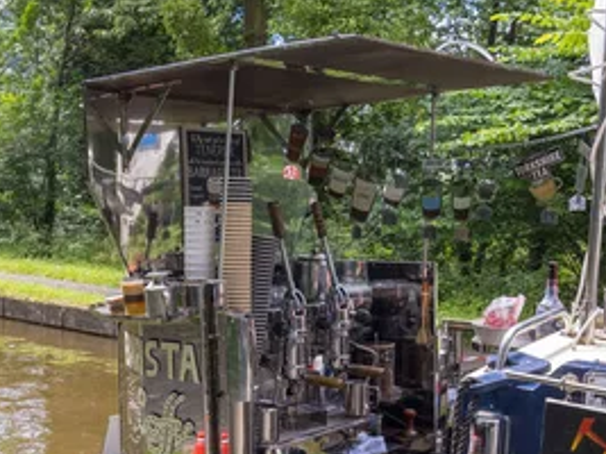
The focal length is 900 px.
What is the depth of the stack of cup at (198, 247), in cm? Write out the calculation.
Edge pixels: (200, 205), (199, 281)
True size ≈ 25.3 cm
Size in the image = √((200 - 199)² + (281 - 205)²) = 76 px
Distance from the camera = focal length · true size / size in the image = 900 · 25.3 / 76 = 299.6 cm
